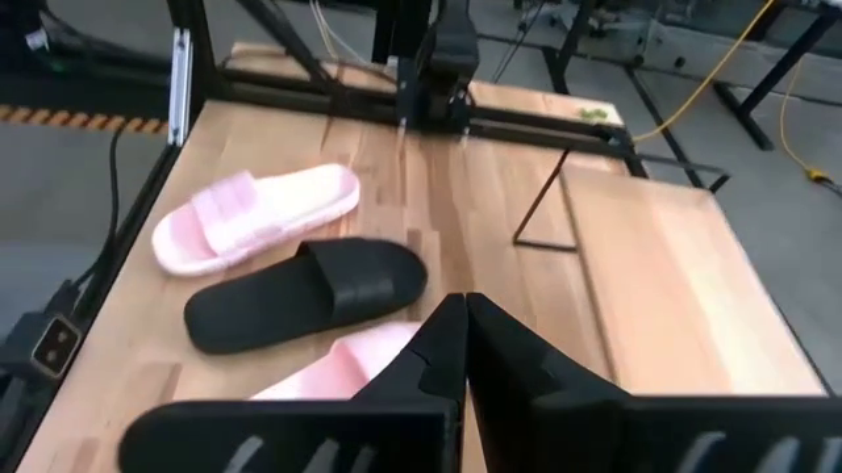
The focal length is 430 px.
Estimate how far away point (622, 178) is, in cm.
49.8
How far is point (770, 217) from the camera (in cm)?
225.6
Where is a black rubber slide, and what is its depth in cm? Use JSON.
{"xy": [349, 280], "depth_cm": 43.9}
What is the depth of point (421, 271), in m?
0.506
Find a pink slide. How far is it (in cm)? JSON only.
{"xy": [250, 212], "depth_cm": 47.4}
